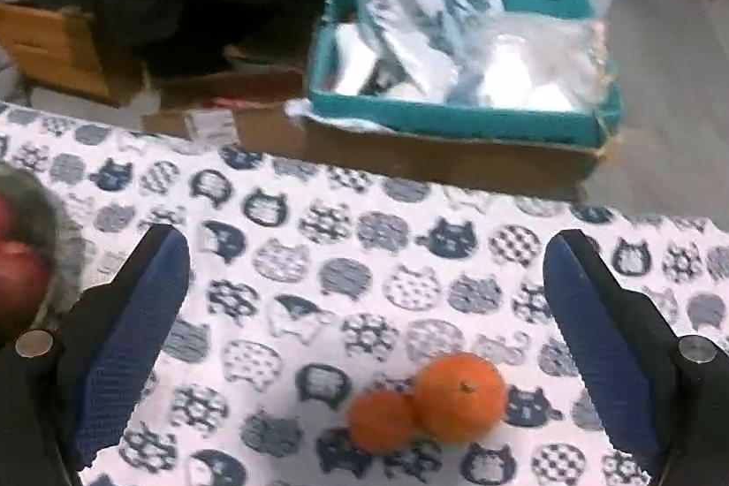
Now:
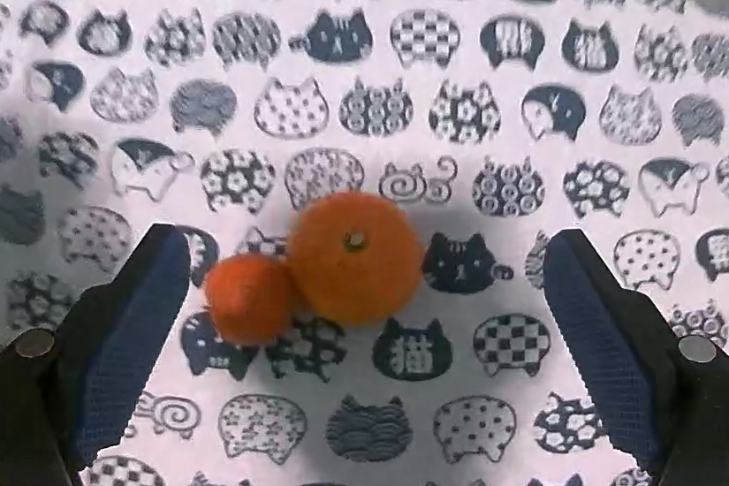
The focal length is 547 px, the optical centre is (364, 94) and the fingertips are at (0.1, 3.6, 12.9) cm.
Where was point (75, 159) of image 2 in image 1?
[238, 303]
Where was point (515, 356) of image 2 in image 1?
[560, 472]
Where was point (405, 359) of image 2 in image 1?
[482, 470]
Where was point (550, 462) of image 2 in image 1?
out of view
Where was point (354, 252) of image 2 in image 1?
[468, 393]
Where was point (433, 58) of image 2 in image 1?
[519, 261]
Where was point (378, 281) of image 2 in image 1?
[479, 413]
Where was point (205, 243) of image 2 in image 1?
[342, 379]
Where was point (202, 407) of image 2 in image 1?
out of view
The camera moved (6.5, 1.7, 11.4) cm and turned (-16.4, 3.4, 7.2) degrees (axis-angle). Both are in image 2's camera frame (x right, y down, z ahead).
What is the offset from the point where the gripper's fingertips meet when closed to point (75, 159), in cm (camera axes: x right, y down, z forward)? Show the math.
In image 1: (238, 303)
Lens distortion: too large to triangulate
Depth by eye ≈ 28.4 cm
Right of the camera ≈ -16.7 cm
Down from the camera ≈ 3.7 cm
From the fingertips = (right, down, depth) - fingertips = (-16.7, 3.7, 28.4) - (0.1, 3.6, 12.9) = (-16.8, 0.1, 15.5) cm
Is that point where the fingertips would close? no
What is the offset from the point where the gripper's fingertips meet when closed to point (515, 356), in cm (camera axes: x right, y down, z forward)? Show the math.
In image 1: (560, 472)
Lens distortion: too large to triangulate
Depth by eye ≈ 24.4 cm
Right of the camera ≈ 7.6 cm
Down from the camera ≈ 13.1 cm
From the fingertips = (right, down, depth) - fingertips = (7.6, 13.1, 24.4) - (0.1, 3.6, 12.9) = (7.5, 9.5, 11.5) cm
Is that point where the fingertips would close? no
